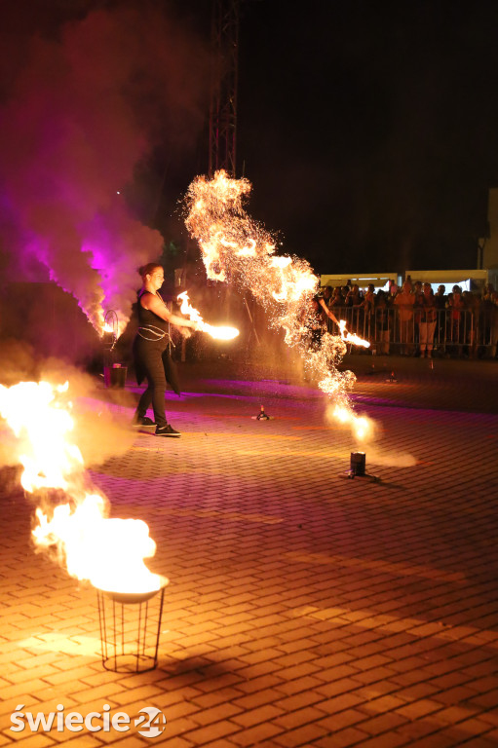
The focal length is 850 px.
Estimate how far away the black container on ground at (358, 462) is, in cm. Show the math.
Edge pixels: (358, 451), (358, 476)
Actual span ~ 25.7 cm
Span in pixels = 476 - 451 = 25 px
Distance = focal length * actual span / span in pixels = 850 * 25.7 / 25 = 873.8 cm
